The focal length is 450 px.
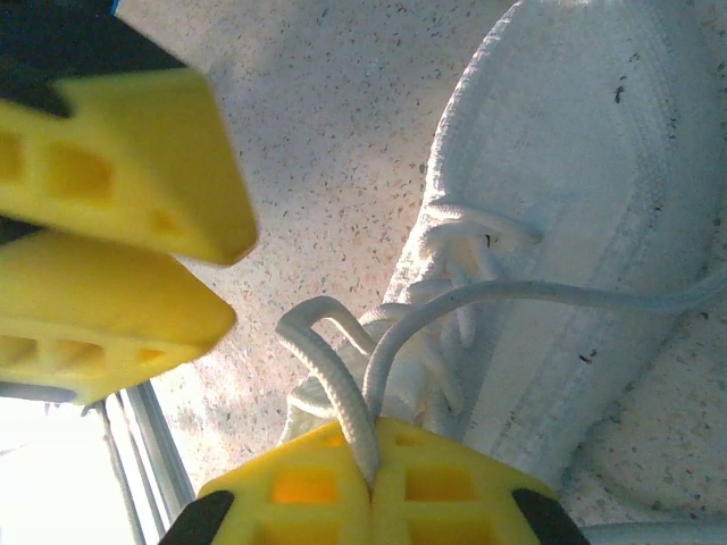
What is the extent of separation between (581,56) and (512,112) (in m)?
0.025

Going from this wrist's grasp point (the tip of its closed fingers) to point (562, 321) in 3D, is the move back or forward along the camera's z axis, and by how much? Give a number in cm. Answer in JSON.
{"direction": "forward", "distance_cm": 3.6}

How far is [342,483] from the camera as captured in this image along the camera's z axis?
0.067 metres

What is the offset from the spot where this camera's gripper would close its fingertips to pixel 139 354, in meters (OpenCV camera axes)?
(-0.051, -0.018, 0.004)

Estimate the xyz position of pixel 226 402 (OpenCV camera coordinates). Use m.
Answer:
(-0.089, 0.081, 0.285)

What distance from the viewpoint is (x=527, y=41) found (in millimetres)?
148

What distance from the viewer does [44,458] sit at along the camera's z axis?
48.5 cm

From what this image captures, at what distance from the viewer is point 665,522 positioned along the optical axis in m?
0.134

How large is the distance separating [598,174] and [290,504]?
0.122m

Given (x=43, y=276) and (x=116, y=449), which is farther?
(x=116, y=449)

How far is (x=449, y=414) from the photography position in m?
0.125

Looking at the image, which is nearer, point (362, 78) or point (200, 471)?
point (362, 78)

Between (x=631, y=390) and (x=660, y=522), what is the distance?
0.130ft

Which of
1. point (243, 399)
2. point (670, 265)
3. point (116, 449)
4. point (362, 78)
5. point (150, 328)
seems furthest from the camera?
point (116, 449)

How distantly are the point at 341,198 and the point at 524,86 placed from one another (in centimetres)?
11.6

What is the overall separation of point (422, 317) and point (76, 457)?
47.3cm

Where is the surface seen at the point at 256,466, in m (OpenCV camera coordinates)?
(-0.018, 0.030, 0.071)

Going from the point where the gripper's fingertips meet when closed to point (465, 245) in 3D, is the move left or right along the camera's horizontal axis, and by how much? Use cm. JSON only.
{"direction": "right", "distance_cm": 2.9}

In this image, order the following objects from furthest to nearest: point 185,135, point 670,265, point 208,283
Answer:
point 208,283 > point 670,265 > point 185,135

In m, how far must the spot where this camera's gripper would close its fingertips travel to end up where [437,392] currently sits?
0.037

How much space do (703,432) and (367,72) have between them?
21.6 centimetres

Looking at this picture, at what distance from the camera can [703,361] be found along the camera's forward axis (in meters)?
0.133

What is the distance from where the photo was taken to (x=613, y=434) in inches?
5.72

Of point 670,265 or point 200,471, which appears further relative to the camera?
point 200,471

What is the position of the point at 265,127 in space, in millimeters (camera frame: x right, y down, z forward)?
(-67, -100, 296)

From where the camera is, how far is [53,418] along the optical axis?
48.5 centimetres

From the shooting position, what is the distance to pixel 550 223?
0.134m
